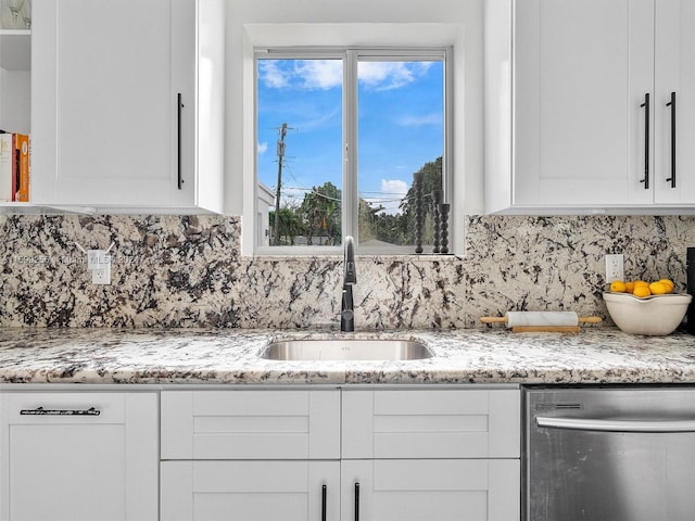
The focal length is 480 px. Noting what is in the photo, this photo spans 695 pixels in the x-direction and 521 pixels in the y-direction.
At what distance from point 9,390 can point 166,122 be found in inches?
36.7

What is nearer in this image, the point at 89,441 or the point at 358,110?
the point at 89,441

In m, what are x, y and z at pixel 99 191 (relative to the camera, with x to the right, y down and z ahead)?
(-0.84, -0.23, 1.60)

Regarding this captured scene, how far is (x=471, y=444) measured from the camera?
1.33 meters

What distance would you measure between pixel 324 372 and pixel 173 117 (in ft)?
3.24

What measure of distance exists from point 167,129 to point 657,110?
168 cm

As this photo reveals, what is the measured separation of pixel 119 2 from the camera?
158 centimetres

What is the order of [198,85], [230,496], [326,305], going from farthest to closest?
1. [326,305]
2. [198,85]
3. [230,496]

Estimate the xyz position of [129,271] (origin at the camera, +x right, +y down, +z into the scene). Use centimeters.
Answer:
(-91, 5, 199)

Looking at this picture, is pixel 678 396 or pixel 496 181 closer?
pixel 678 396

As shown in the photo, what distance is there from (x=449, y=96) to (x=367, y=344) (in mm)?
1201

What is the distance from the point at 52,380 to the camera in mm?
1311

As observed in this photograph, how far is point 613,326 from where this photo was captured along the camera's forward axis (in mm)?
2012

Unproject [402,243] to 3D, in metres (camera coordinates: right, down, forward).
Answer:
(0.26, -0.08, 2.21)

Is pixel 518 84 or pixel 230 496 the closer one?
pixel 230 496

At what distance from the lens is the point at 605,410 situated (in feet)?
4.38

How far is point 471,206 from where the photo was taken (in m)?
2.02

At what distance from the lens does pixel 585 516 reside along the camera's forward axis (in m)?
1.32

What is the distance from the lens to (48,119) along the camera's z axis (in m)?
1.59

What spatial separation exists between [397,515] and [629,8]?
1812mm

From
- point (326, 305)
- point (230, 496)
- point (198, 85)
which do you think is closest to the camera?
point (230, 496)

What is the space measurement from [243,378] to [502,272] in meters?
1.21

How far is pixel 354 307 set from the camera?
2018 mm
